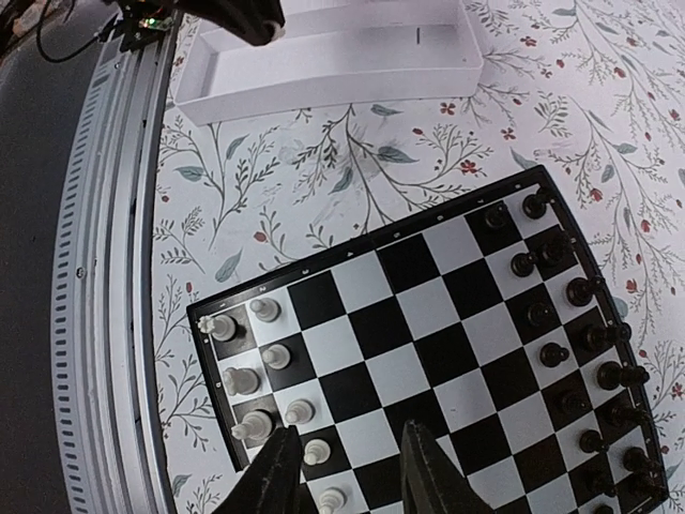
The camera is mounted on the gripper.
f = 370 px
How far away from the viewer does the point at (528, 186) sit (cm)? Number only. 23.5
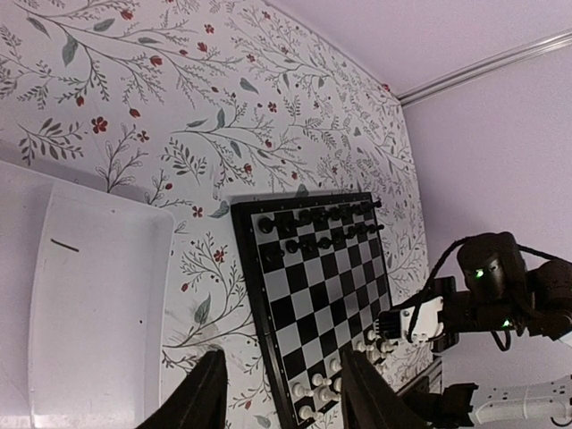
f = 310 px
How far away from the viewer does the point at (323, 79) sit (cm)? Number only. 51.7
